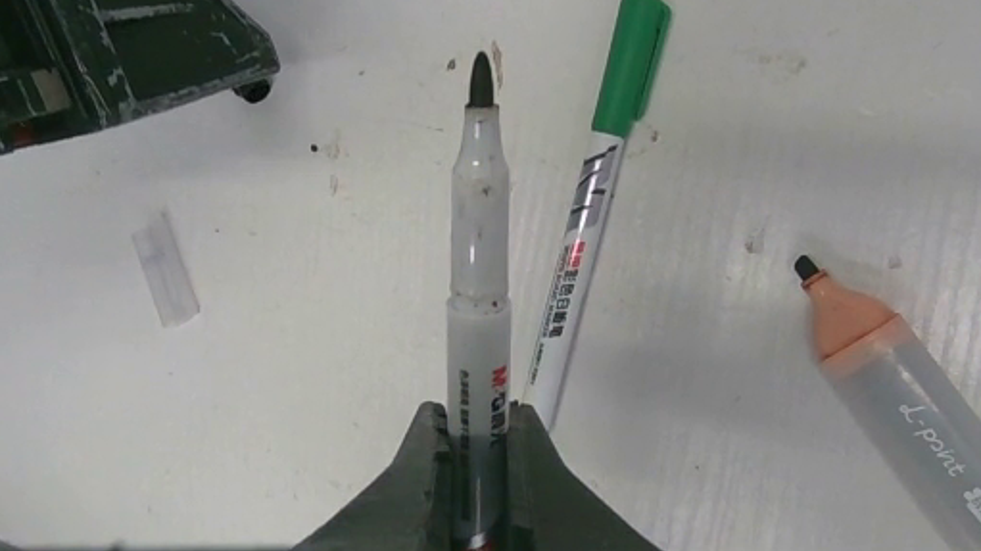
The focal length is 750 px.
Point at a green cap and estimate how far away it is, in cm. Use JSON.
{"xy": [644, 20], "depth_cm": 20.9}
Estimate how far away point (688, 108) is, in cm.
21.5
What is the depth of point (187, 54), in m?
0.21
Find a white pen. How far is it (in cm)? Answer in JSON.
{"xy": [477, 317], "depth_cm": 11.7}
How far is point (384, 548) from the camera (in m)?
0.08
